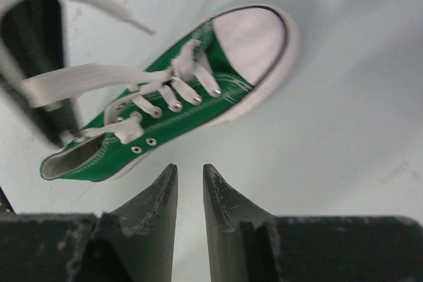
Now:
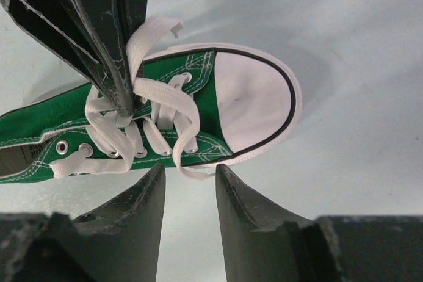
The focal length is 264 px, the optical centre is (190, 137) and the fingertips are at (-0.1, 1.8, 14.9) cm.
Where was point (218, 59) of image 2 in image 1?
[215, 21]
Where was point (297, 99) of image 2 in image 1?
[286, 21]
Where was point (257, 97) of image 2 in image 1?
[252, 32]
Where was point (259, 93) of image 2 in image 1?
[253, 28]
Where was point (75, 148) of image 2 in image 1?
[128, 116]
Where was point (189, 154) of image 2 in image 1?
[216, 99]
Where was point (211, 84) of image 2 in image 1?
[215, 39]
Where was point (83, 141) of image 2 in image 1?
[132, 110]
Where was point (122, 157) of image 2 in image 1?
[164, 115]
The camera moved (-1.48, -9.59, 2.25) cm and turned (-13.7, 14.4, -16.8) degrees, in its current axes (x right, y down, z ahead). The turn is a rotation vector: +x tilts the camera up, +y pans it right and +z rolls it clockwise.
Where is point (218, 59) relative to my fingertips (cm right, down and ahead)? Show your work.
Match in image 1: (215, 21)
Lens distortion: small
With the camera's turn undone = (215, 21) rotated by (13.7, -14.4, 16.8) degrees = (195, -58)
Parallax in y = -58 - 59 = -117 px
Pixels from centre = -58 - 137 = -195 px
Depth = (focal length × move down - pixels from centre × move ahead) / parallax = (264 × (-9.59) - (-195) × 2.25) / (-117) = (-2531.76 - (-438.75)) / (-117) = -2093.01 / (-117) = 17.9 cm
Right of the camera = (x - centre x) × depth / focal length = (218 - 190) × 17.9 / 264 = 1.9 cm
Down from the camera = (y - centre y) × depth / focal length = (59 - 137) × 17.9 / 264 = -5.3 cm
Offset = (right, down, depth) - fingertips = (1.9, -5.3, 17.9) - (-0.1, 1.8, 14.9) = (2.0, -7.1, 3.0) cm
Between the fingers? no
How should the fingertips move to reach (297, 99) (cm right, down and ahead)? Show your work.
Match in image 1: (286, 21)
Lens distortion: small
With the camera's turn undone = (286, 21) rotated by (13.7, -14.4, 16.8) degrees = (263, -24)
Parallax in y = -24 - 99 = -123 px
Pixels from centre = -24 - 137 = -161 px
Depth = (focal length × move down - pixels from centre × move ahead) / parallax = (264 × (-9.59) - (-161) × 2.25) / (-123) = (-2531.76 - (-362.25)) / (-123) = -2169.51 / (-123) = 17.6 cm
Right of the camera = (x - centre x) × depth / focal length = (297 - 190) × 17.6 / 264 = 7.1 cm
Down from the camera = (y - centre y) × depth / focal length = (99 - 137) × 17.6 / 264 = -2.5 cm
Offset = (right, down, depth) - fingertips = (7.1, -2.5, 17.6) - (-0.1, 1.8, 14.9) = (7.2, -4.3, 2.7) cm
Between the fingers? no
